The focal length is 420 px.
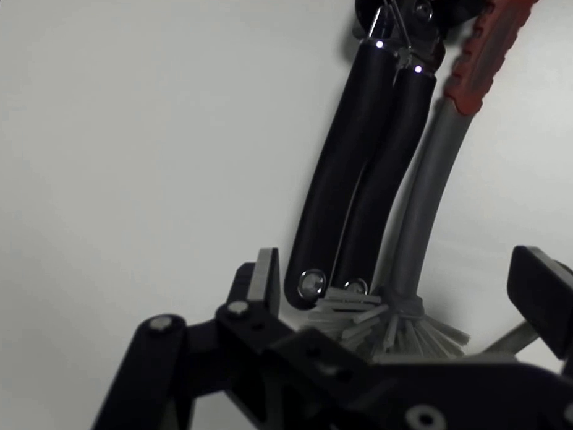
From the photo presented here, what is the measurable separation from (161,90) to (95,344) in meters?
0.16

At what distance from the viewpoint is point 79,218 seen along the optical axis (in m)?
0.28

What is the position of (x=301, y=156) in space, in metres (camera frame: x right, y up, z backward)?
(0.009, 0.034, -0.242)

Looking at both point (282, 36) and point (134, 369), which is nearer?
point (134, 369)

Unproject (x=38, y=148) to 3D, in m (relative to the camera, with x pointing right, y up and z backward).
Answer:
(-0.164, 0.044, -0.292)

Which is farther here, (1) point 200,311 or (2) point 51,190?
(2) point 51,190

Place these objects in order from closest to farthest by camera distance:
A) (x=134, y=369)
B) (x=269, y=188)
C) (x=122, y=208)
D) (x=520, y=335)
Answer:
(x=134, y=369), (x=520, y=335), (x=269, y=188), (x=122, y=208)

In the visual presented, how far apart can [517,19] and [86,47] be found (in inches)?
10.17

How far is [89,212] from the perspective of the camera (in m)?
0.28

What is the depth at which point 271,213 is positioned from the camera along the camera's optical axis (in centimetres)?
24.6

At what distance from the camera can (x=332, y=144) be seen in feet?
0.66

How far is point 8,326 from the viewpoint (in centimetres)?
29.2

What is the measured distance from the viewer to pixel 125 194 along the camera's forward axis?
0.27 metres

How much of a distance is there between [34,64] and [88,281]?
0.15 metres

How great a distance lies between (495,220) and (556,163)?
4.1cm

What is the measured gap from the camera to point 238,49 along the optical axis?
256 millimetres

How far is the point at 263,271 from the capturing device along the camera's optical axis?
0.457 feet

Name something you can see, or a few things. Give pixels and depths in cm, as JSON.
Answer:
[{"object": "can opener", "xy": [358, 171], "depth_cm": 20.2}, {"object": "brush", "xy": [437, 171], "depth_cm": 20.7}]
